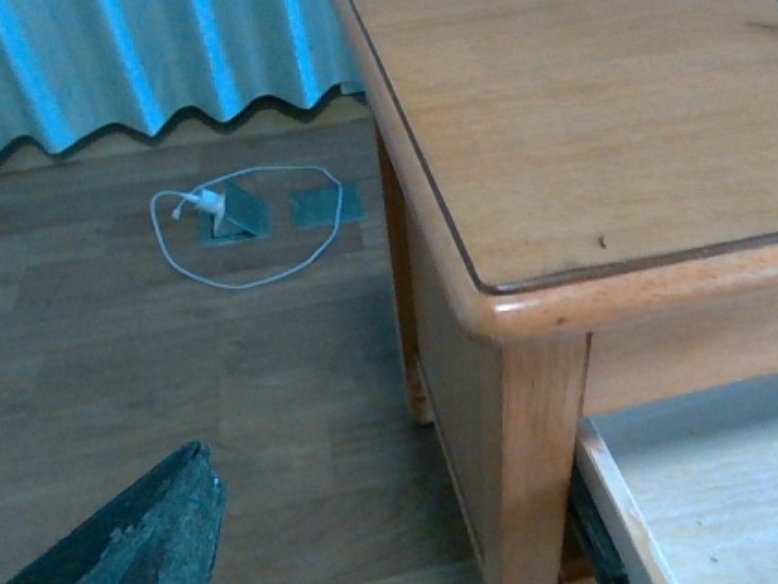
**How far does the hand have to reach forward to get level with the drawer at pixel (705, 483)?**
0.259 meters

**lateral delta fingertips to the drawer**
right by 0.149 meters

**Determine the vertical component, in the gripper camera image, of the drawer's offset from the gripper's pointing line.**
down by 0.234 meters

